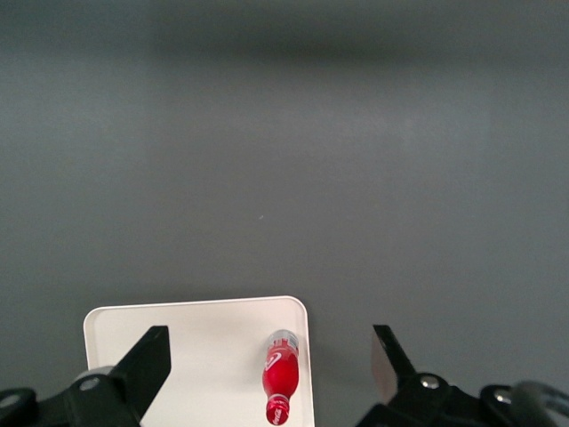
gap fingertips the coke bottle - 14.3 inches
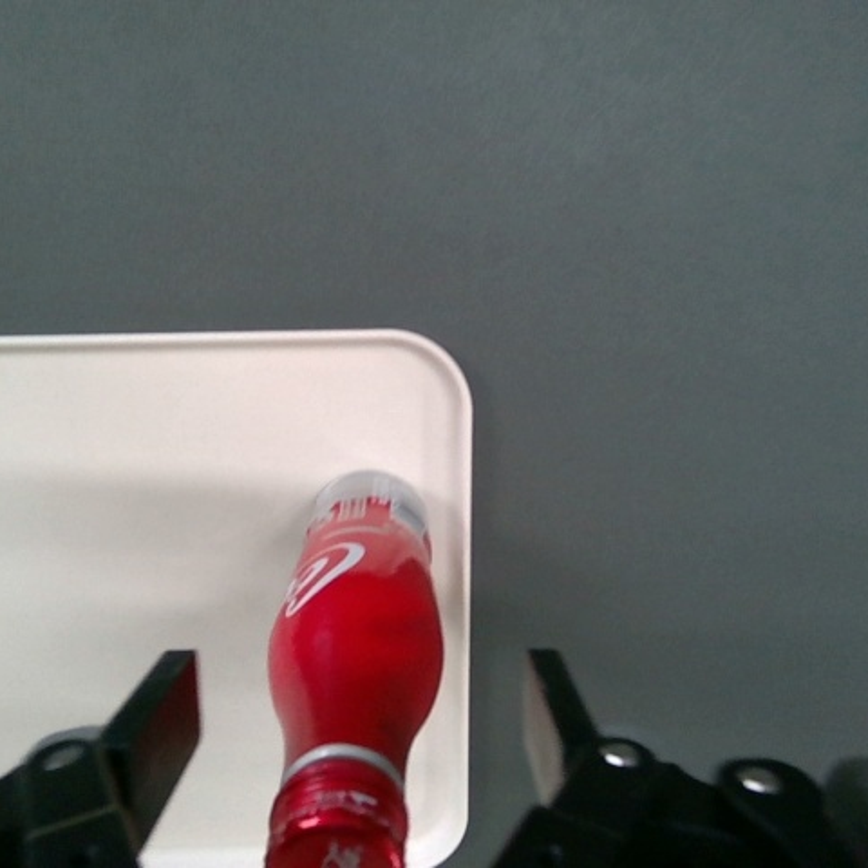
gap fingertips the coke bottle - 0.8 inches
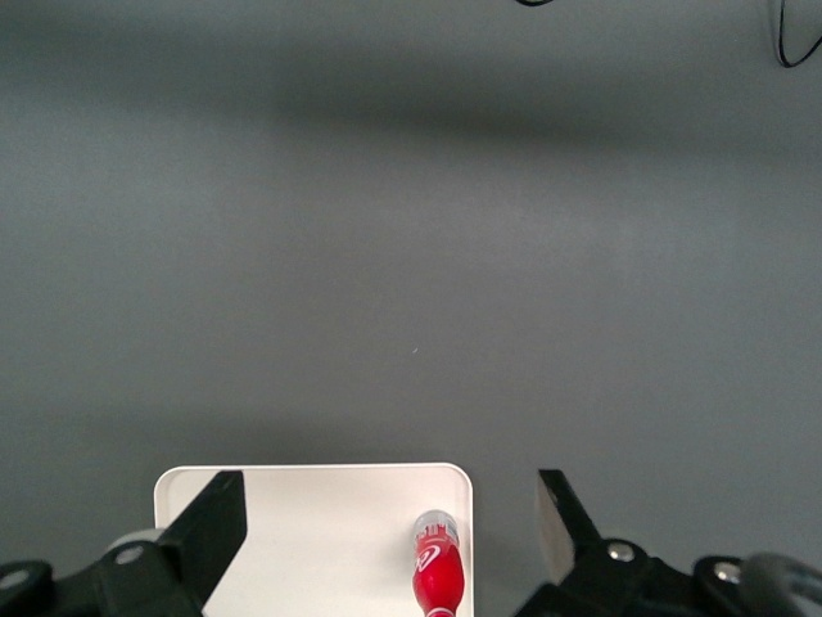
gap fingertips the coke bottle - 15.1 inches
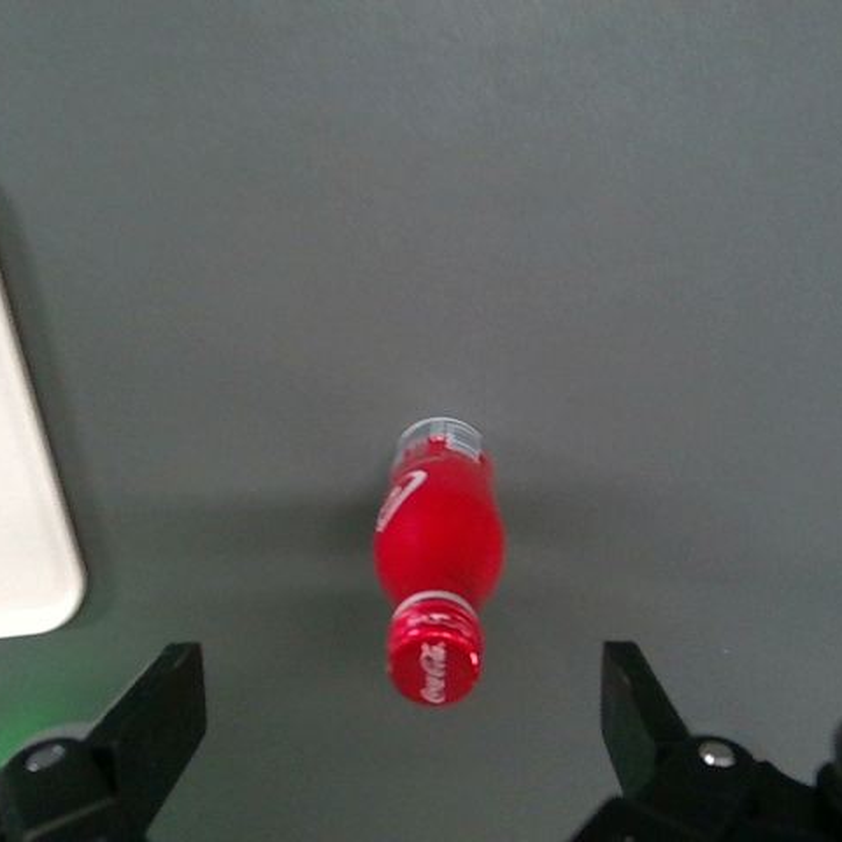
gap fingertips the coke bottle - 3.4 inches
